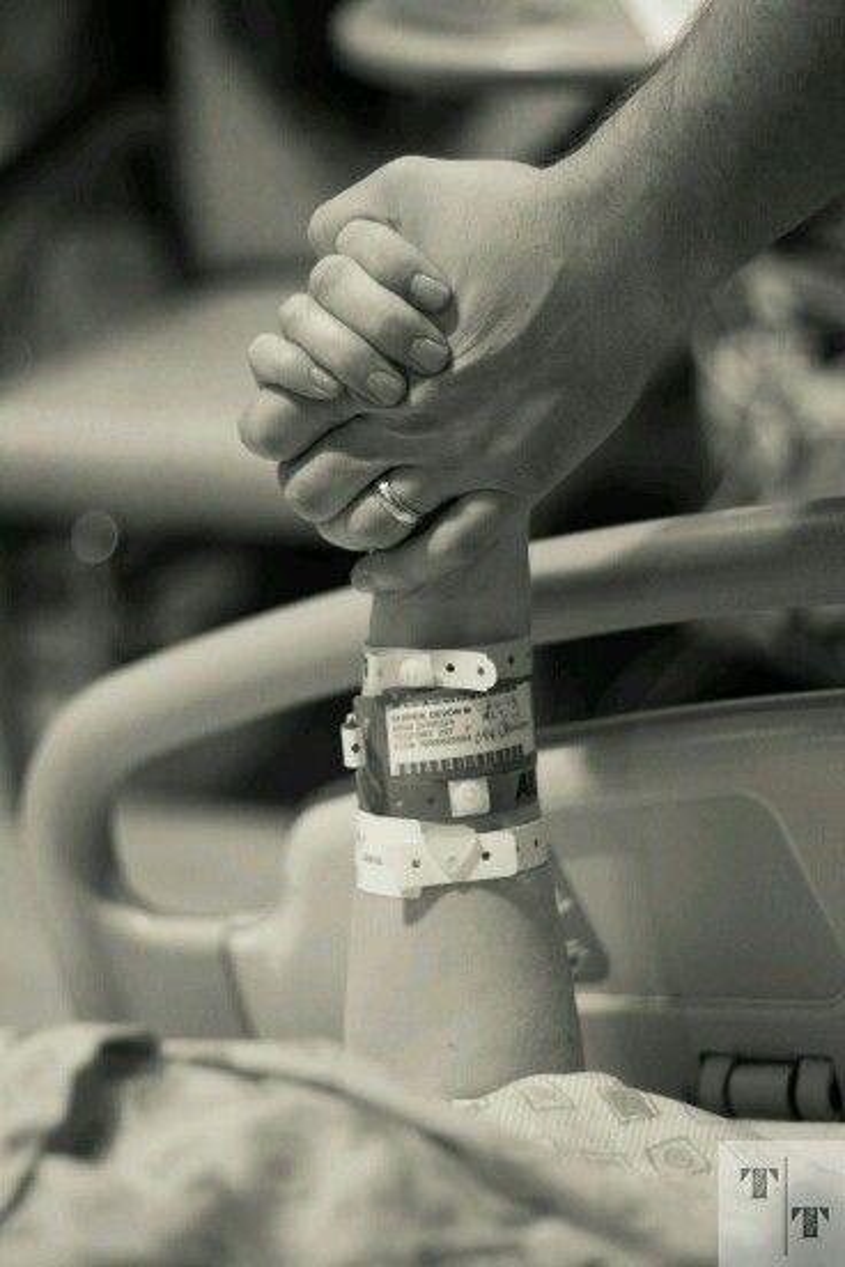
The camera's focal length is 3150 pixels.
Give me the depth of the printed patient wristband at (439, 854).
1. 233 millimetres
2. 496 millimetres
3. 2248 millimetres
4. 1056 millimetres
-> 4. 1056 millimetres
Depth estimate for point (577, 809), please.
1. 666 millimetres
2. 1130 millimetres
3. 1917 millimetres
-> 2. 1130 millimetres
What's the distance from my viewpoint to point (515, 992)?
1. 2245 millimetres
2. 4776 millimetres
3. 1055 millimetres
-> 3. 1055 millimetres
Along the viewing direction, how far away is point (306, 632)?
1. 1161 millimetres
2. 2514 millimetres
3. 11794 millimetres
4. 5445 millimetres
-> 1. 1161 millimetres
